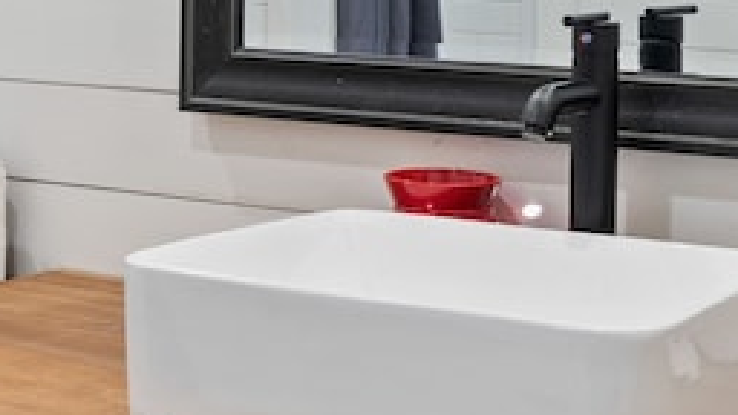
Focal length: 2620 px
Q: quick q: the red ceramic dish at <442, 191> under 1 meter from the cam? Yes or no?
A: no
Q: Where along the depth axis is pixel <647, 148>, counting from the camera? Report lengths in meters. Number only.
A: 2.52
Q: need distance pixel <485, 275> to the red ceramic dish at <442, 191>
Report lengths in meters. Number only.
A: 0.13
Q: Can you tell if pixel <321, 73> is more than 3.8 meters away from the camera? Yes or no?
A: no
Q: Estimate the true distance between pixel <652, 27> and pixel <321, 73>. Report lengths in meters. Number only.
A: 0.37
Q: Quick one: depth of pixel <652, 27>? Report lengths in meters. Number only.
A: 2.53
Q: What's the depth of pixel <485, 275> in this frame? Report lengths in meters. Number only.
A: 2.44
